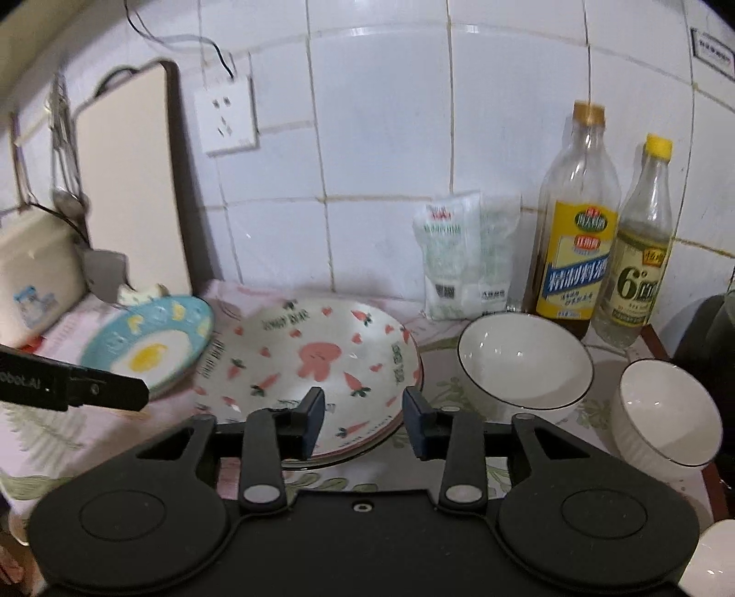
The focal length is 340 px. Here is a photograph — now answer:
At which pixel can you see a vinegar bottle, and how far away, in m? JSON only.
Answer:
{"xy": [641, 248], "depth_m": 0.268}

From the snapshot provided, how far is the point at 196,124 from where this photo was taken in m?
0.367

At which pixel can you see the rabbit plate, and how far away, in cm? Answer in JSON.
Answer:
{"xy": [317, 362], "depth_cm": 32.8}

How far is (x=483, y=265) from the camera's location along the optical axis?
0.353 metres

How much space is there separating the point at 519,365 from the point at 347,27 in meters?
0.394

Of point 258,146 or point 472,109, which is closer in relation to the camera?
point 472,109

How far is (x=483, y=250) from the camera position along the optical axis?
0.348 metres

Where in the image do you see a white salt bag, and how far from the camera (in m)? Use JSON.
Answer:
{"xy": [453, 256], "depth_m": 0.353}

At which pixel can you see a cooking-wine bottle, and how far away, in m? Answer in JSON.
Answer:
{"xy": [576, 225], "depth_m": 0.277}

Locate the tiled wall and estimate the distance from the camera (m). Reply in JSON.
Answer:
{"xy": [381, 137], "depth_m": 0.340}

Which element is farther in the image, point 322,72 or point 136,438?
point 322,72

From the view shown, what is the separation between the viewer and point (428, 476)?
9.33 inches

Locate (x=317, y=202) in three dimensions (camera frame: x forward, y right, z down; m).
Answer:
(0.405, -0.056, -0.144)

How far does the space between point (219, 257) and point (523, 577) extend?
53.4cm

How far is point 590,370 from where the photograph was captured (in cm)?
23.1

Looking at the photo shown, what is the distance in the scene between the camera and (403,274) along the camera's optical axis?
1.416 ft

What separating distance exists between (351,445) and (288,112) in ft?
1.174

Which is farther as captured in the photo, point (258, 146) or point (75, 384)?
point (258, 146)

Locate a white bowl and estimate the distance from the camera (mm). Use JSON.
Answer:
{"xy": [524, 361], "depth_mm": 296}

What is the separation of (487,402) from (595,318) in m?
0.238

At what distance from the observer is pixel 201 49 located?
0.991ft

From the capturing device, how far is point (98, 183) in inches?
16.48

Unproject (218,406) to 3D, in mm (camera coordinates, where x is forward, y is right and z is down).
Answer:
(270, -125, 76)
